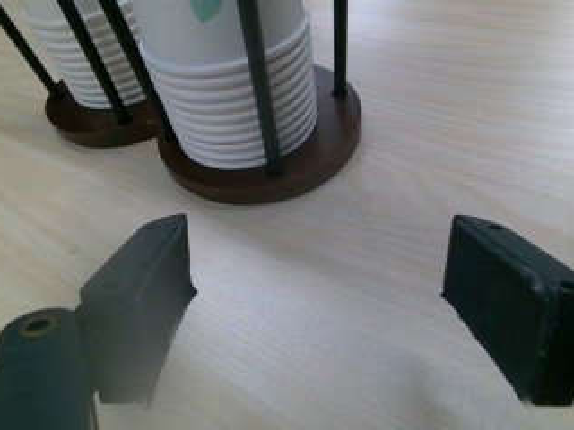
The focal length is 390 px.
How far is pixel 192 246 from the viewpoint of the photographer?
0.171 m

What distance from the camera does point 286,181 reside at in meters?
0.172

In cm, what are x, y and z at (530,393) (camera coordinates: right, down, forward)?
(4.4, 3.2, 7.1)

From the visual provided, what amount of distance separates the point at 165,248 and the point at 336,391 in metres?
0.079

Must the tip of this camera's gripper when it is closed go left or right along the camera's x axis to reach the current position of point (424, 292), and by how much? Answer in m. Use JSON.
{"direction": "right", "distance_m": 0.043}

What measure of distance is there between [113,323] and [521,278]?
0.073 metres

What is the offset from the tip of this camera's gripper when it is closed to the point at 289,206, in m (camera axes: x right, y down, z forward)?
(-0.006, -0.010, 0.066)

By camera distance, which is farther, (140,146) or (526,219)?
(140,146)

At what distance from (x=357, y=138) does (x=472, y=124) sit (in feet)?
0.196

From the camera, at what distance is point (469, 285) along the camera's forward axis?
0.088 metres

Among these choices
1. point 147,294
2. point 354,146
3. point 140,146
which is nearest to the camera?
point 147,294

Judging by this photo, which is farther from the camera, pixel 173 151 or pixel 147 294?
pixel 173 151

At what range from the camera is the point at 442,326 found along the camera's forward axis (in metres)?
0.136

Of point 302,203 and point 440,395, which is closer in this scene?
point 440,395

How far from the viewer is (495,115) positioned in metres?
0.200

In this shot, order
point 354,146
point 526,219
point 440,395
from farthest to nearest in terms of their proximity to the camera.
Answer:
point 354,146, point 526,219, point 440,395

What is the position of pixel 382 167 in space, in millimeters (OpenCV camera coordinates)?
(46, -23, 187)

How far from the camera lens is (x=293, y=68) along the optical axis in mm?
155

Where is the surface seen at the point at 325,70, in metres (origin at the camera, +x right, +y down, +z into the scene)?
(0.022, -0.082, 0.221)

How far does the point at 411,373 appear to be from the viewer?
12.7 cm

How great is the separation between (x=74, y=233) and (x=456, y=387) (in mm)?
174

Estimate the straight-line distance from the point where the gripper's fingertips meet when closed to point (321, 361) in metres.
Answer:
0.049

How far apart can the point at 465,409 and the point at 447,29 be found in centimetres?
23.7

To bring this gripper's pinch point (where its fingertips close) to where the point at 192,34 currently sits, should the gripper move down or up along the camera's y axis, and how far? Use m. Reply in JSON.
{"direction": "up", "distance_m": 0.069}

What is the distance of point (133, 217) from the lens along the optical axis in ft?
0.613

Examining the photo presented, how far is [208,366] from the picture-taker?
0.450 ft

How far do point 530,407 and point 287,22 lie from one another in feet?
0.494
